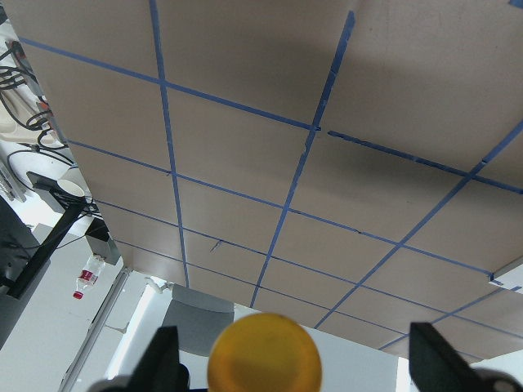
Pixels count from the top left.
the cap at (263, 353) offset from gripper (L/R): Left: 12 millimetres.
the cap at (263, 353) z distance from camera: 123 millimetres.
